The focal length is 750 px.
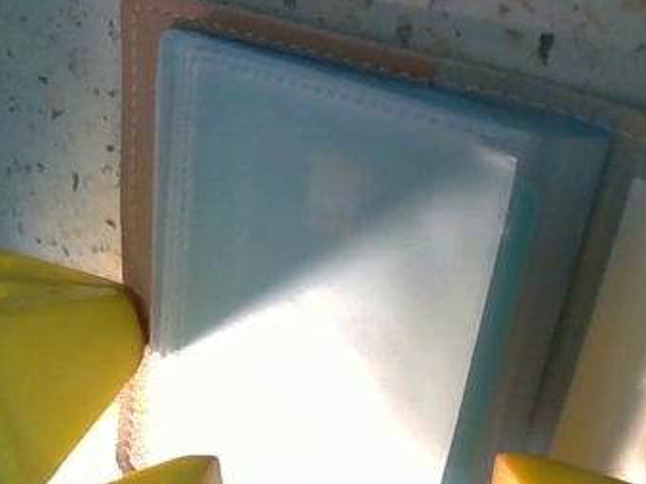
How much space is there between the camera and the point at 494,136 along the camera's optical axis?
0.266 ft

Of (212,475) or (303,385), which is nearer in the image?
(212,475)

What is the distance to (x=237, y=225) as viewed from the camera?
0.361 ft

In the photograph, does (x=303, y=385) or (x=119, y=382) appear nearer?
(x=303, y=385)

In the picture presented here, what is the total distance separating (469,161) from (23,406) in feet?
0.260

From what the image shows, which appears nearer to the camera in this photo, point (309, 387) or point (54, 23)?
point (309, 387)

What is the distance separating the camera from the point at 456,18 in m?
0.096

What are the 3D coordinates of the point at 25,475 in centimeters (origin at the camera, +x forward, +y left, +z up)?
(11.8, 4.6, -3.6)

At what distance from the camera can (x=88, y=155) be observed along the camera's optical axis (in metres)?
0.152

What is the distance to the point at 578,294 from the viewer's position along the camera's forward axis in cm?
8.9

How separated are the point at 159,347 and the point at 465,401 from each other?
0.062 meters

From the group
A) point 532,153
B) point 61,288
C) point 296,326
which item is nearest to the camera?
point 532,153

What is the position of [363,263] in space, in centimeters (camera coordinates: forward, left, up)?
(9.7, -0.5, -0.3)

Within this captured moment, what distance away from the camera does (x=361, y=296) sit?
0.098m

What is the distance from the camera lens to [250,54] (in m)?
0.102

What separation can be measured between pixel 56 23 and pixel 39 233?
4.9cm

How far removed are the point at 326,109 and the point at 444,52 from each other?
0.060 feet

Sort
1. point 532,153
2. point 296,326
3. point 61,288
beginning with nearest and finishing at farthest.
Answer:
point 532,153
point 296,326
point 61,288

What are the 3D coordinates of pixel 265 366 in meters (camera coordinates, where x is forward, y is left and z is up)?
(0.114, 0.009, -0.019)

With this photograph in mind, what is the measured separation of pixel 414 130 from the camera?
0.087 m

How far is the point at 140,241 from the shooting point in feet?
0.458

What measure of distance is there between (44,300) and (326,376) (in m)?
0.051
